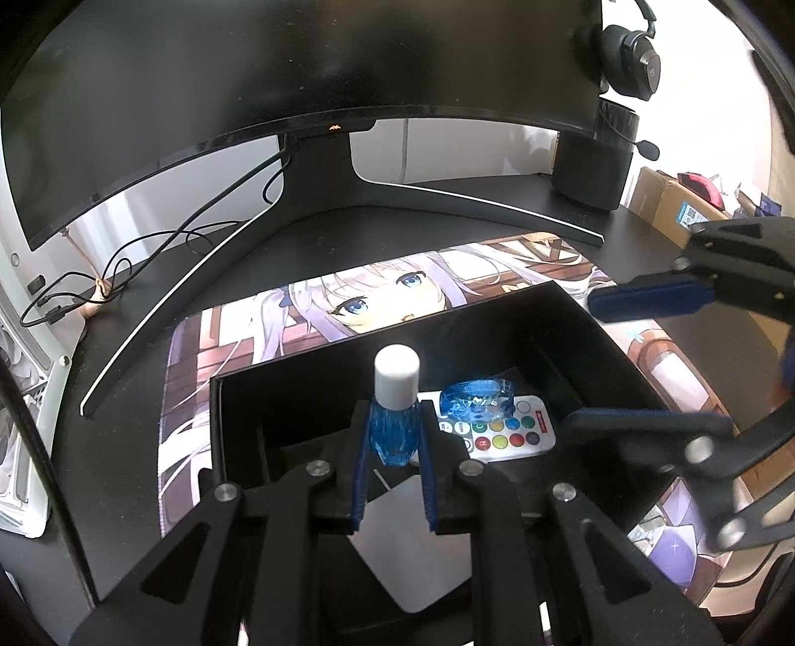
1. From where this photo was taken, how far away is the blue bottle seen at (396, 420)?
about 9.7 centimeters
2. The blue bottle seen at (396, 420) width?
about 1.6 centimeters
